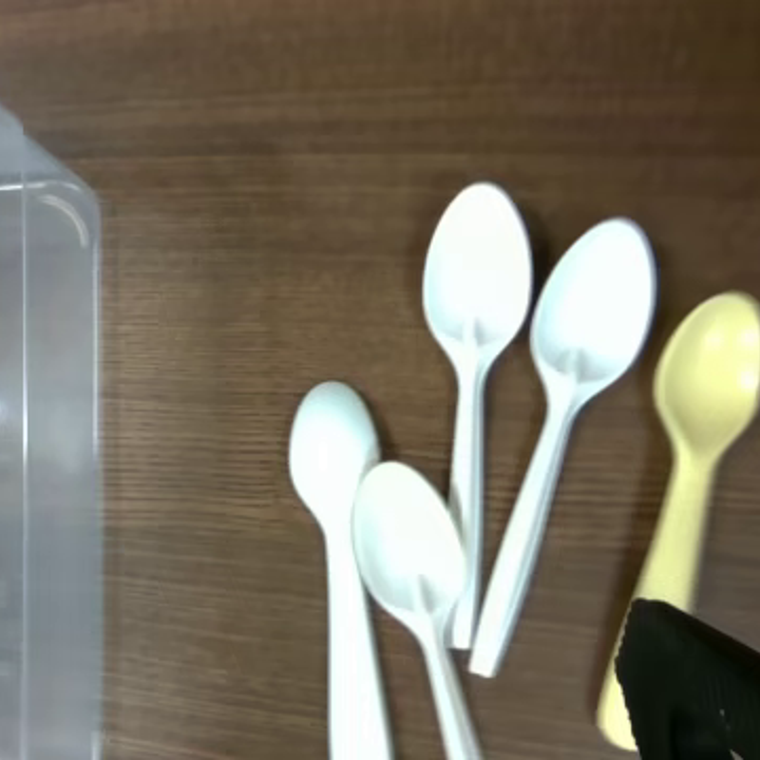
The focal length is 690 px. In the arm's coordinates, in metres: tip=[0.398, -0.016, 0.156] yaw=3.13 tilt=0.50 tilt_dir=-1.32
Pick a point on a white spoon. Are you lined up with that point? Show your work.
White spoon: at (596, 302)
Where the gripper would land: (350, 495)
Offset right in the picture ≈ 0.087 m
Offset up in the picture ≈ 0.070 m
Picture right, in the arm's axes = (cos(yaw), sin(yaw)) = (cos(3.13), sin(3.13)) = (-1.000, 0.012)
Picture up, in the arm's axes = (-sin(yaw), cos(yaw)) = (-0.012, -1.000)
Move = offset right × picture right + offset up × picture up = 0.087 × (-1.000, 0.012) + 0.070 × (-0.012, -1.000) = (-0.088, -0.069) m
Target = tip + move = (0.398, -0.016) + (-0.088, -0.069) = (0.310, -0.085) m
Length of the move = √((-0.088)² + (-0.069)²) = 0.112 m
Lined up (within 0.02 m)? 0.112 ≥ 0.02, so no
